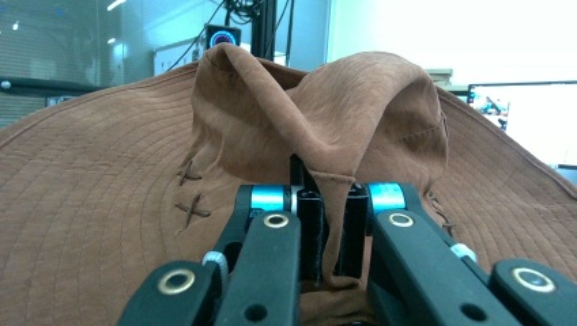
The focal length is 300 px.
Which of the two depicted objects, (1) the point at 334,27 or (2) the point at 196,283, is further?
(1) the point at 334,27

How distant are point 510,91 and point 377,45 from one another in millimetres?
1861

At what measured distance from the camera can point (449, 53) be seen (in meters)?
2.613

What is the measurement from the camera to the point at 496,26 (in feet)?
7.776

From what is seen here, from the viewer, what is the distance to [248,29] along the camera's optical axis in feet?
3.702

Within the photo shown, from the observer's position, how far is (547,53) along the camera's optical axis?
220.9 cm

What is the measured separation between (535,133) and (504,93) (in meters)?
0.227

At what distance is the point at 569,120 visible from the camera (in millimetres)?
1241

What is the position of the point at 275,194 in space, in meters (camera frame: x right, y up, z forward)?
(-0.004, -0.010, 0.089)

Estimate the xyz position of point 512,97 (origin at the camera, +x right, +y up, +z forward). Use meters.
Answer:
(1.024, 0.300, 1.341)

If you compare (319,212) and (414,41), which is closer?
(319,212)

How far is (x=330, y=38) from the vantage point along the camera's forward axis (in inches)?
127.49

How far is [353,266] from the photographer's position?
9.1 cm

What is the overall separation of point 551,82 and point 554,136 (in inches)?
9.25

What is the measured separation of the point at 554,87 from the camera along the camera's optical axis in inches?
48.90

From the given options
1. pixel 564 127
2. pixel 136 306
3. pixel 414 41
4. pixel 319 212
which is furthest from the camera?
pixel 414 41

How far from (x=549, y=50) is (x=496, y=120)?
4.623 ft
